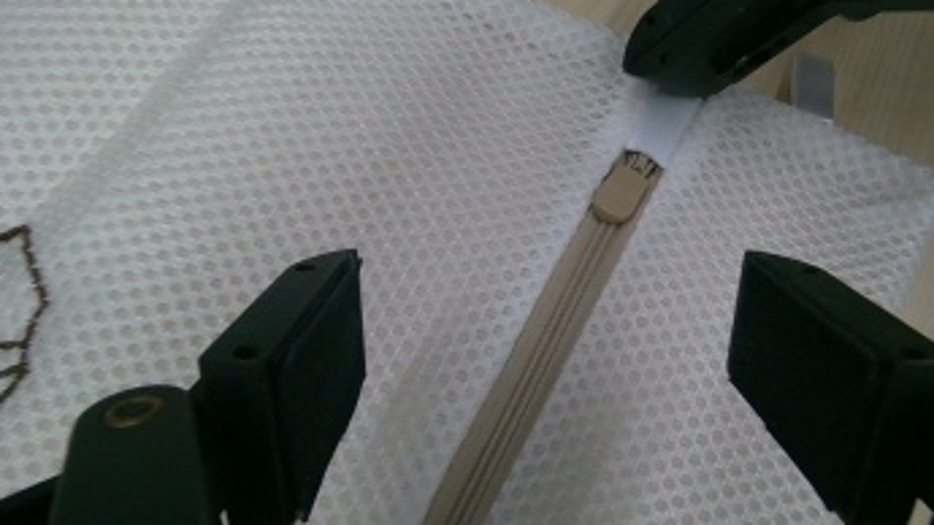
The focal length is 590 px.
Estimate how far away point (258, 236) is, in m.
0.143
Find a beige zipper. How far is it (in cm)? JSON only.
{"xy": [529, 374], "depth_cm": 14.0}
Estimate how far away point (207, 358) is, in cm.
6.8
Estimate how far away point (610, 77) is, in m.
0.168
